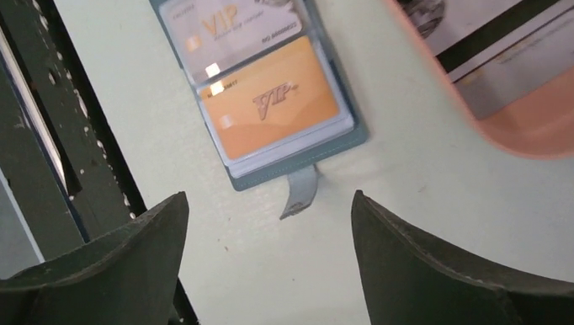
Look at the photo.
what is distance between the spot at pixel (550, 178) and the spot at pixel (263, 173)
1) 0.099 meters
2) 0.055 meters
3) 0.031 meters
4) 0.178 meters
4
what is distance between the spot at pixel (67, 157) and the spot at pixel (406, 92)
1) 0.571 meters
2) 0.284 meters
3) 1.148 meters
2
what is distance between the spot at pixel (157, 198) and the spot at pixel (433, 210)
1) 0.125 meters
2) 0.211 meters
2
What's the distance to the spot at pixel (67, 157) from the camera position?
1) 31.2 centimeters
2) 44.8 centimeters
1
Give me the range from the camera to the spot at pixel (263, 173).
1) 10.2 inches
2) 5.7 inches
1
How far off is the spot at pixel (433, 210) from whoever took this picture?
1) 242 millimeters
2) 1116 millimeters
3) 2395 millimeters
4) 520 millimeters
1
